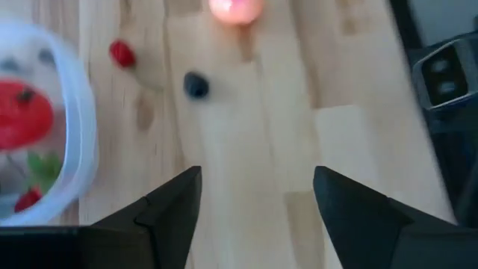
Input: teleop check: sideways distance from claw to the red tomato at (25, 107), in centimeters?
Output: Left: 17.9 cm
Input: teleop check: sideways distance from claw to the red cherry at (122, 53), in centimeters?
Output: Left: 12.0 cm
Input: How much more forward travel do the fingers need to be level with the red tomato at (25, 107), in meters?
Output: 0.087 m
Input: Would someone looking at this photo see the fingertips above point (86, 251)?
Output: Yes
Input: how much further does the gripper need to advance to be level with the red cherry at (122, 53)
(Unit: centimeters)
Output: 13.8 cm
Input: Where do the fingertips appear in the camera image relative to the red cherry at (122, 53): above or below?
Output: Below
